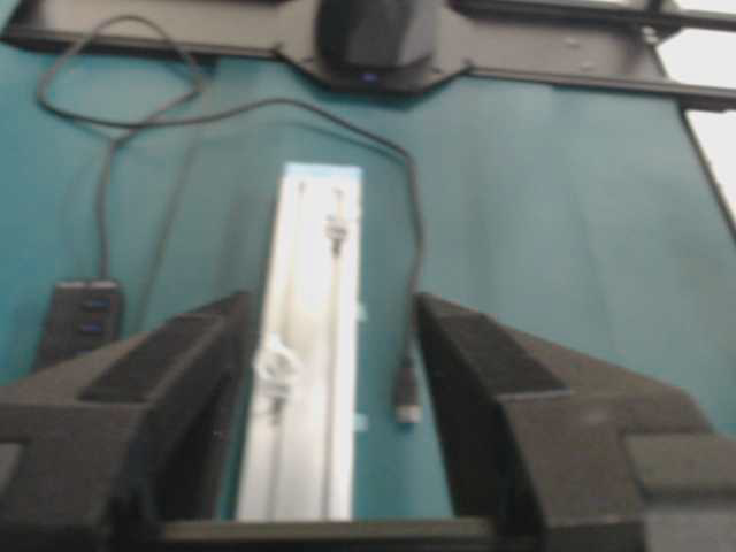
When the surface at 340,324 and the surface at 139,115 are compared by camera distance, the farther is the surface at 139,115.
The real-world distance between the surface at 470,32 and the surface at 186,53 is approximately 11.9 in.
The surface at 470,32 appears at a camera distance of 31.1 in.
The surface at 692,110 has a depth from the camera of 29.6 in.
The estimated depth of the surface at 51,229 from the camera is 22.3 in.
The distance separating the surface at 687,336 and the surface at 51,229 is roughly 19.2 in.
Relative to the camera, the surface at 687,336 sits at a depth of 21.1 in.
